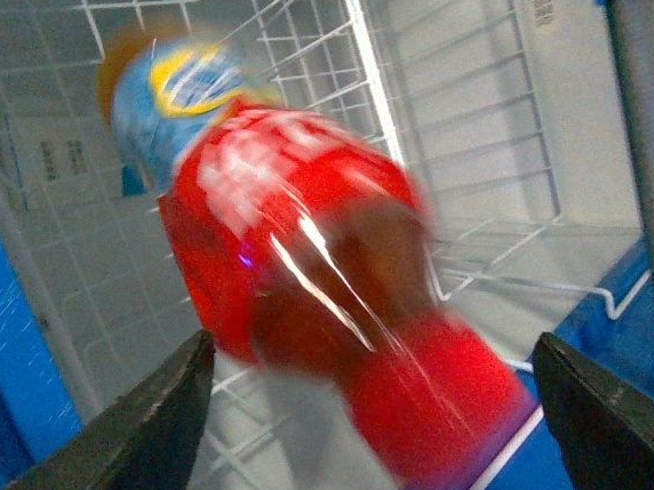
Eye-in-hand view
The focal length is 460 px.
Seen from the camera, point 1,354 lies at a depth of 11.5 cm.
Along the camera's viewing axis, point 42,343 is 12.3 cm out.
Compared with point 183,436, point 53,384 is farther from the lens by 3.9 cm.
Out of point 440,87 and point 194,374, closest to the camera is point 194,374.
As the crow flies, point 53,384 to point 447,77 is 43.4 cm.
